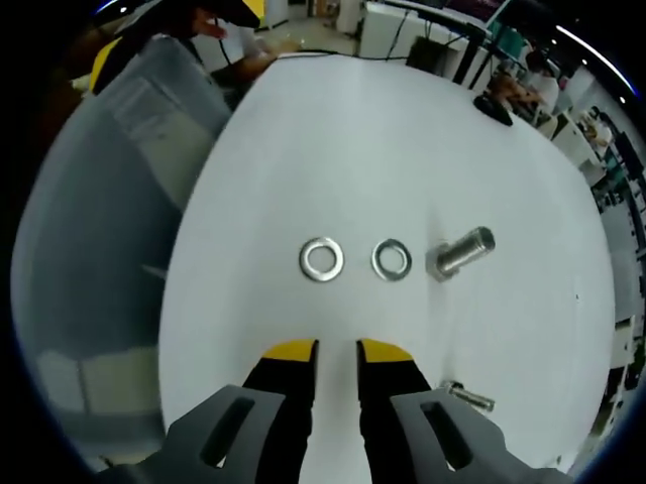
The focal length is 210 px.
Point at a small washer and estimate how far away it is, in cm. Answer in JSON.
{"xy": [326, 242], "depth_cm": 17.2}
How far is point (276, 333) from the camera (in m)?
0.147
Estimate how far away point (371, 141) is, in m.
0.216
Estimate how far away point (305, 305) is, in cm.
15.5
